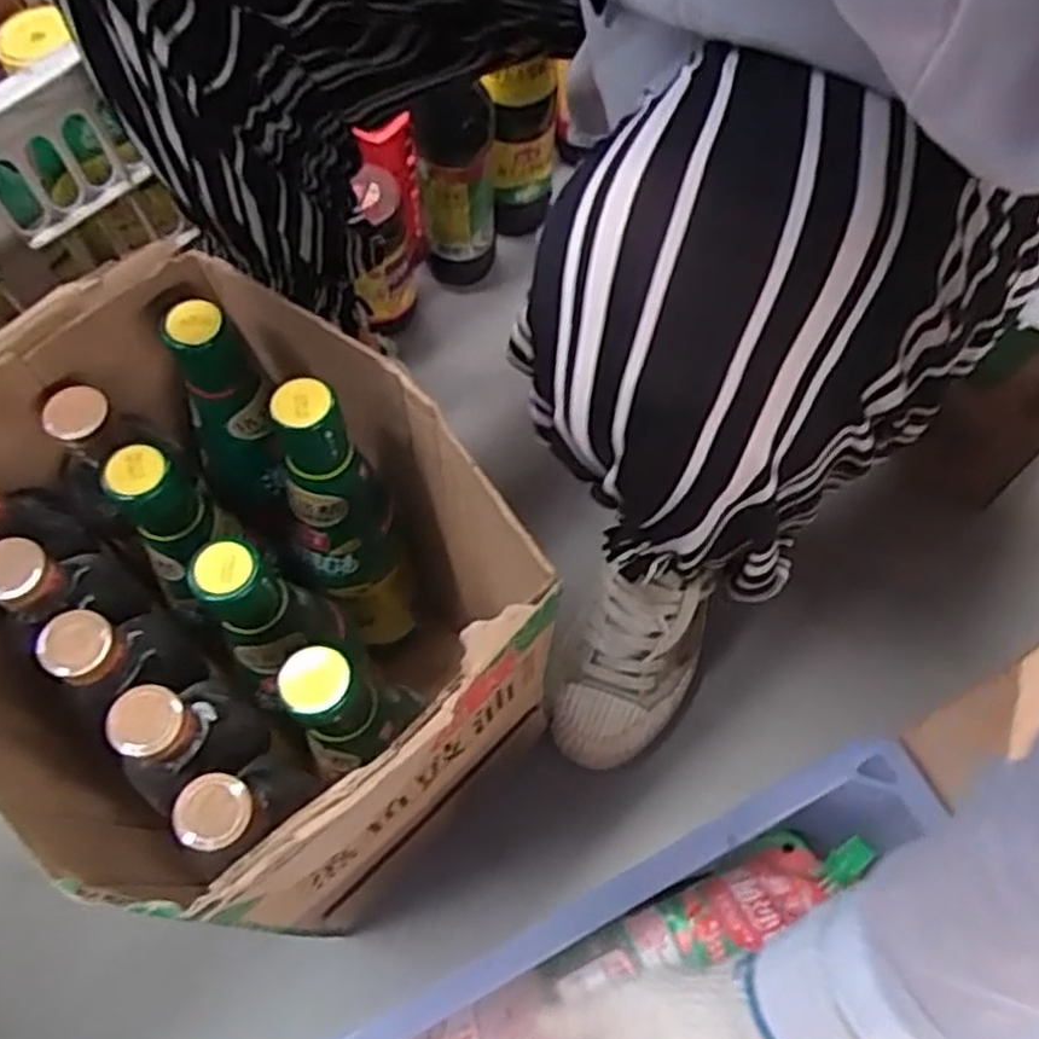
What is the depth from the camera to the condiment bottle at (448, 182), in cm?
69.2
